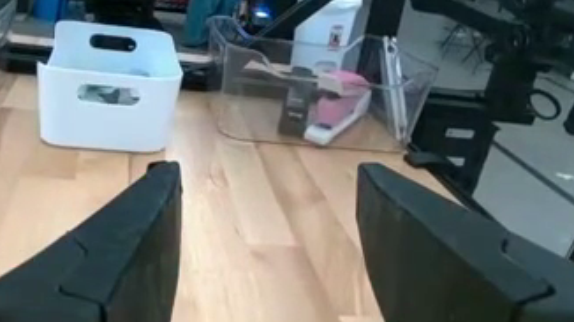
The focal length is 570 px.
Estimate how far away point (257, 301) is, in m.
0.382
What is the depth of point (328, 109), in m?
0.641
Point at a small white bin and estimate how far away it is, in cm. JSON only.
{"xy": [108, 78], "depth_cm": 52.8}
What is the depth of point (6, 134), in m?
0.558
